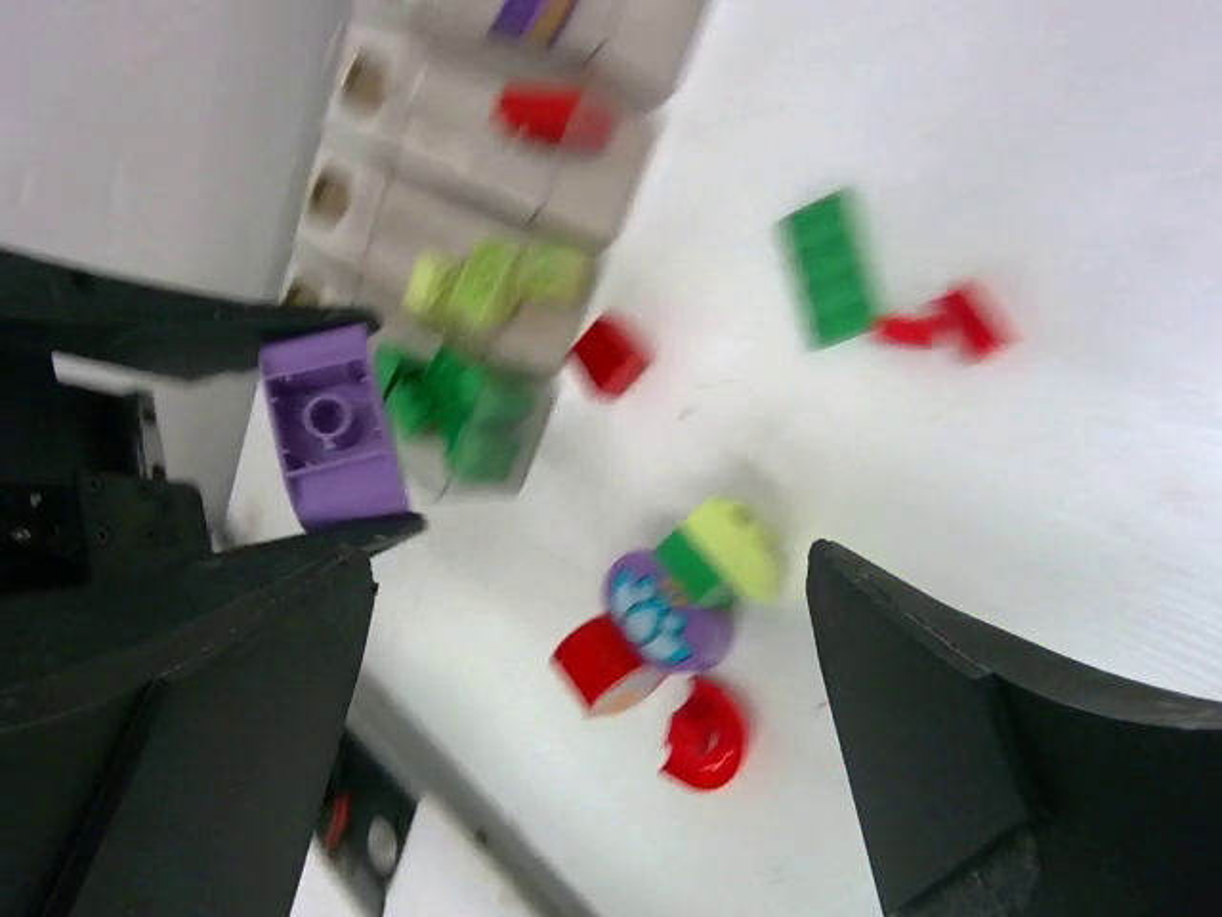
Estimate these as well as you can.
### Find the true width of the purple brick @ (325, 402).
Around 3.2 centimetres across.

### What is the true length of the purple brick @ (325, 402), not its size in pixels?
5.7 centimetres end to end.

### Range to the purple brick @ (325, 402)?
The depth is 22.6 centimetres.

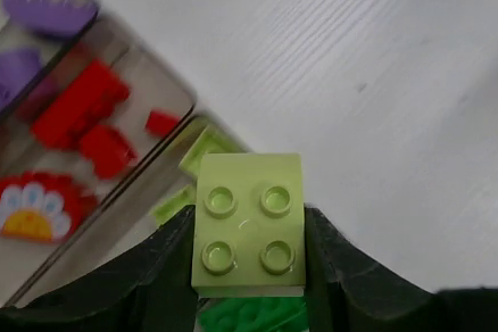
### Find the true width of the small red lego @ (101, 144).
Around 2.7 centimetres across.

### Range to the small red lego @ (101, 144)?
The depth is 28.0 centimetres.

